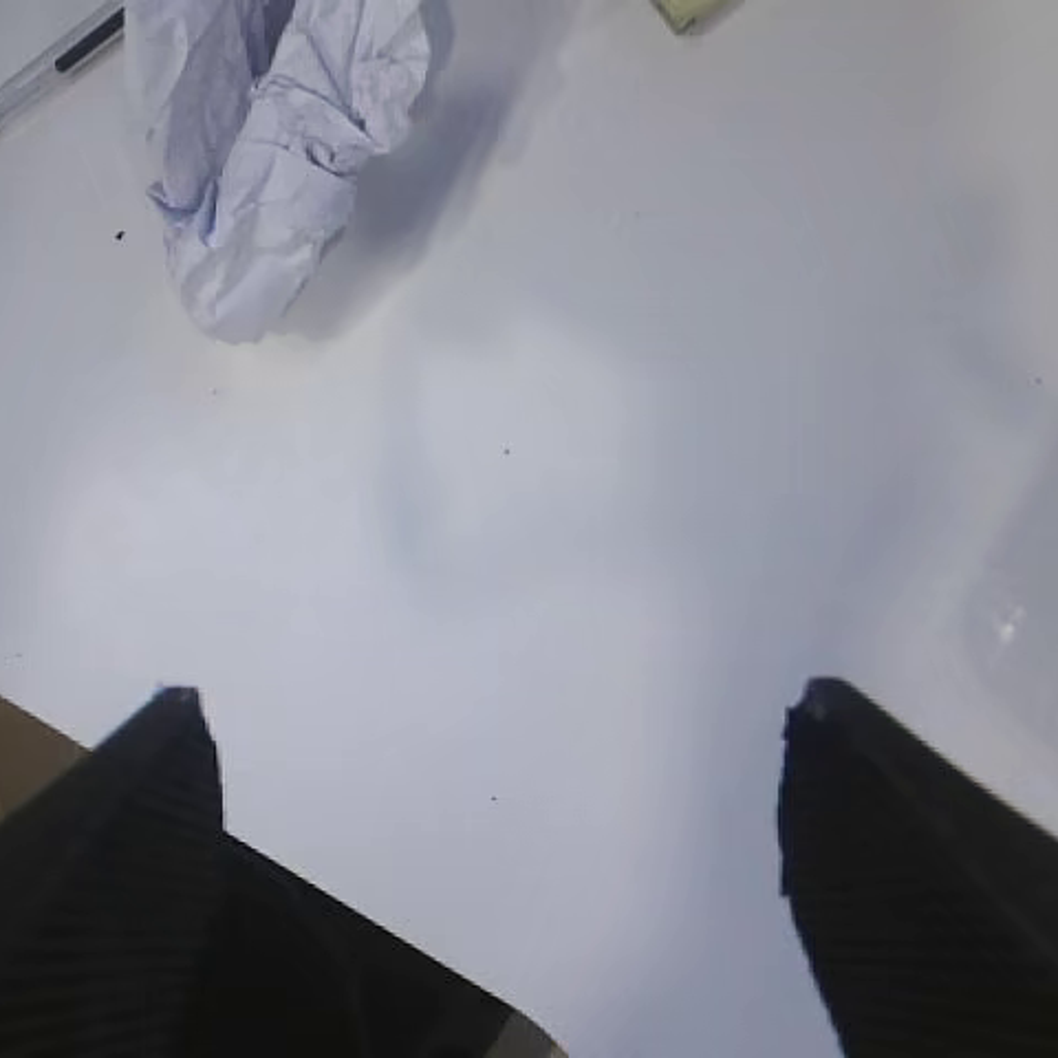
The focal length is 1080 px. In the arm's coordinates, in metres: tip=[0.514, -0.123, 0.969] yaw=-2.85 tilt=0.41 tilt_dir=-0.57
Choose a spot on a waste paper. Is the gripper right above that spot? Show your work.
Waste paper: at (285, 122)
Spot straight below the gripper: (657, 504)
Gap right in the image ≈ -0.089 m
Gap up in the image ≈ 0.096 m
Image right, in the arm's axes = (cos(yaw), sin(yaw)) = (cos(-2.85), sin(-2.85)) = (-0.958, -0.287)
Image up, in the arm's axes = (-sin(yaw), cos(yaw)) = (0.287, -0.958)
Move = gap right × image right + gap up × image up = -0.089 × (-0.958, -0.287) + 0.096 × (0.287, -0.958) = (0.113, -0.066) m
New position = tip + move = (0.514, -0.123) + (0.113, -0.066) = (0.627, -0.189) m
Distance to move = √(0.113² + (-0.066)²) = 0.131 m
Lined up (within 0.02 m)? 0.131 ≥ 0.02, so no
